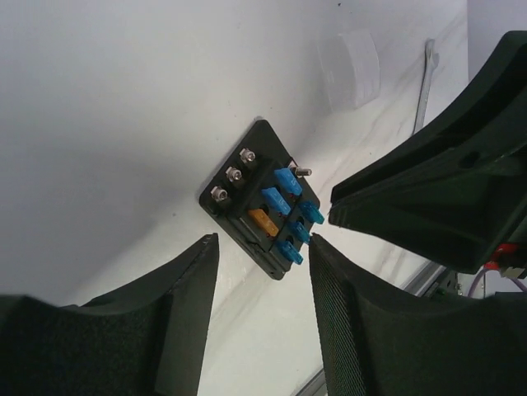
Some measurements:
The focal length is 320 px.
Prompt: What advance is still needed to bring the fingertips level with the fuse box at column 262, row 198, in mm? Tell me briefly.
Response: Approximately 37 mm.

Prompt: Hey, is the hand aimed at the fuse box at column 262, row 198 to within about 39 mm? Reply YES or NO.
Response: YES

